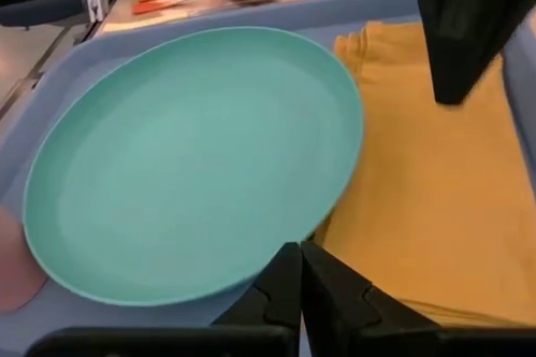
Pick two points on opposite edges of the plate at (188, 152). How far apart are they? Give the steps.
Actual size ≈ 24.1 cm
Edges: (49, 275), (336, 58)
Apparent size = √((336 - 49)² + (275 - 58)²) = 360 px
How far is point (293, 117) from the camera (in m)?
0.267
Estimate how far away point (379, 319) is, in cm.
6.0
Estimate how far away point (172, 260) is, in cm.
22.1
